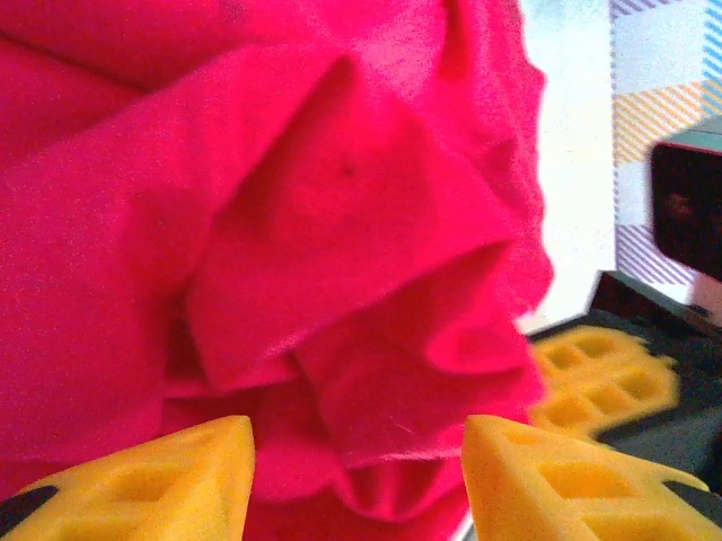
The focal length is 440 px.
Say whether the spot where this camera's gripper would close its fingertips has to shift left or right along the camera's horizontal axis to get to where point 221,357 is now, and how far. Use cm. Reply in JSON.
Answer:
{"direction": "left", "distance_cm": 3.0}

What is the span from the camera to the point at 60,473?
0.067 meters

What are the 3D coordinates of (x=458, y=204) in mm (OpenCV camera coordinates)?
(20, -13, 87)

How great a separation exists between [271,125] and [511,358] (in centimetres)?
7.4

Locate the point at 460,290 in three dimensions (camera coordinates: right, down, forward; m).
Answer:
(0.023, 0.004, 0.095)

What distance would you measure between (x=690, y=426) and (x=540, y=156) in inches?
11.57

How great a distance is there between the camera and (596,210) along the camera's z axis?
49.2 cm

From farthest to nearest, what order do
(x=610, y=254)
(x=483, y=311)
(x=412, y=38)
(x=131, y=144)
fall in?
1. (x=610, y=254)
2. (x=412, y=38)
3. (x=483, y=311)
4. (x=131, y=144)

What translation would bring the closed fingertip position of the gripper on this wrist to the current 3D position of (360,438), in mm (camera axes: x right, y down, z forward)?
(1, 8, 21)

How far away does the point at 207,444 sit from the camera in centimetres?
7.6

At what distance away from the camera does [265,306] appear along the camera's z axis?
93 mm

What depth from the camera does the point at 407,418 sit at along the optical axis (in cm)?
11.0

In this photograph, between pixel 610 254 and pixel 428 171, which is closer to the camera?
pixel 428 171

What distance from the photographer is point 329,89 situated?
0.269 feet

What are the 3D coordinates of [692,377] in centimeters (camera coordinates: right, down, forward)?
(9.6, 3.0, 12.4)

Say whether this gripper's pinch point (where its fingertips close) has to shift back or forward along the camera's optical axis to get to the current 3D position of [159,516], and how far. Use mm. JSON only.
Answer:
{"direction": "back", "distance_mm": 36}

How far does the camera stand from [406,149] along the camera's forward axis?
0.090m

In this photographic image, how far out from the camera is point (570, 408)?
12.6 cm

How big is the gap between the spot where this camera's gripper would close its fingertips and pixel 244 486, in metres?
0.024

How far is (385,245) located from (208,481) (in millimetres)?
52

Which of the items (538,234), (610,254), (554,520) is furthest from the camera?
(610,254)

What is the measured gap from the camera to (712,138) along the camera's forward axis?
0.411 ft

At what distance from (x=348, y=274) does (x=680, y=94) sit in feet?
2.006

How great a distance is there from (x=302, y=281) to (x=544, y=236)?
34.2 centimetres

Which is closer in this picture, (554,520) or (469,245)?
(554,520)

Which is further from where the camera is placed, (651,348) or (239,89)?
(651,348)
